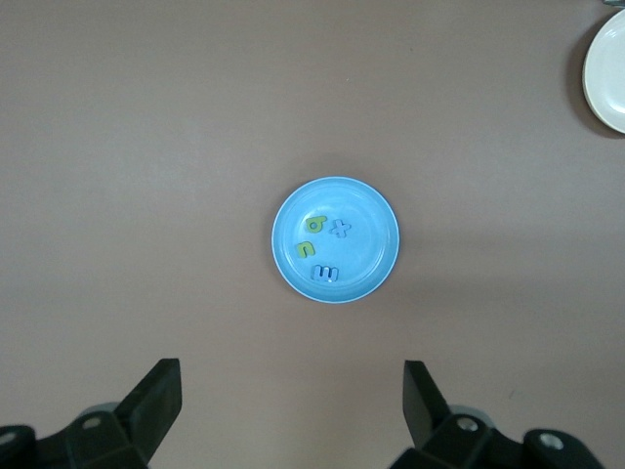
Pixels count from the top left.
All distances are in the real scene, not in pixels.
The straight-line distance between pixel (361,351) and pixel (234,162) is 37 centimeters.
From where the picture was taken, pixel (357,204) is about 61 centimeters away.
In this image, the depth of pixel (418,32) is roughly 59 centimeters.
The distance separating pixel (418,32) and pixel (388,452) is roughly 70 centimeters.
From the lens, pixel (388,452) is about 66 centimeters away.
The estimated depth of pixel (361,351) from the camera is 64 centimeters.
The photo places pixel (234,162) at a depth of 60 centimeters.
